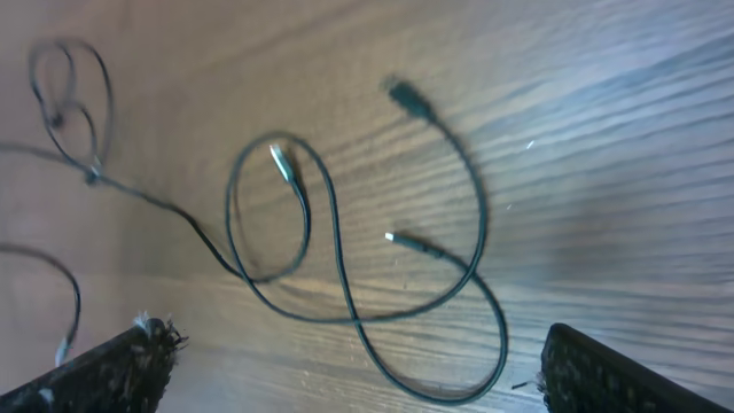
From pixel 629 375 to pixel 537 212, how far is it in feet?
0.553

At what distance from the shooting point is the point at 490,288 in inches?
9.45

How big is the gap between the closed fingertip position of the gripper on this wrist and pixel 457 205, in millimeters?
169

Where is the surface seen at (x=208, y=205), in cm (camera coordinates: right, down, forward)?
(-15.9, 0.1, 38.0)

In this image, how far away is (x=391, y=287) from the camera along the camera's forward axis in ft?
0.909

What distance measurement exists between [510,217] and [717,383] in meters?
0.127

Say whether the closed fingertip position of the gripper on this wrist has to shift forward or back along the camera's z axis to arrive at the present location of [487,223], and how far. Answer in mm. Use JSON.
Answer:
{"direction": "forward", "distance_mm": 143}

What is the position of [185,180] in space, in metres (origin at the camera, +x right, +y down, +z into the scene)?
(-0.191, -0.026, 0.398)

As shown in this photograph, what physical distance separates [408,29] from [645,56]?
140mm

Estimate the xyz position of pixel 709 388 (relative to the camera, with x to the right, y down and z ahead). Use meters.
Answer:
(0.175, 0.093, 0.188)

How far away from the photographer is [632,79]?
0.195 m

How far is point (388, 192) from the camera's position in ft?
0.898

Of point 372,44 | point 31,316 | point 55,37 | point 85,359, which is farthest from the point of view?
point 31,316

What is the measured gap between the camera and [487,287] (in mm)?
241

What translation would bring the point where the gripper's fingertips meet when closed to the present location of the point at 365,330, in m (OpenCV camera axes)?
(0.002, 0.064, 0.197)

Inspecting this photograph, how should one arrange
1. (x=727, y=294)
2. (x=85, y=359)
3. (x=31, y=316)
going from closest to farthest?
(x=85, y=359) < (x=727, y=294) < (x=31, y=316)

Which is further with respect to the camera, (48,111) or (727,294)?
(48,111)

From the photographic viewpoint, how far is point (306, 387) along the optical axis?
327 millimetres

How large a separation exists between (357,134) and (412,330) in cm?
15.1

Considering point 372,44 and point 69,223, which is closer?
point 372,44

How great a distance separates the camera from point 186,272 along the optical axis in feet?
1.334

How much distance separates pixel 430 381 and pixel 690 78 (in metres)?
0.236

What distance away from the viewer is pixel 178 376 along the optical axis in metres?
0.429

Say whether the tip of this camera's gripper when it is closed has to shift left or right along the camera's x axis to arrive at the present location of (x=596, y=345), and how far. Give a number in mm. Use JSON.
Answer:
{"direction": "right", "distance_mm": 50}

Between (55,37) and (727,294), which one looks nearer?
(727,294)

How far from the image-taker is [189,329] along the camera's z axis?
0.411 m

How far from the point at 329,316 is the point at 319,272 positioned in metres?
0.037
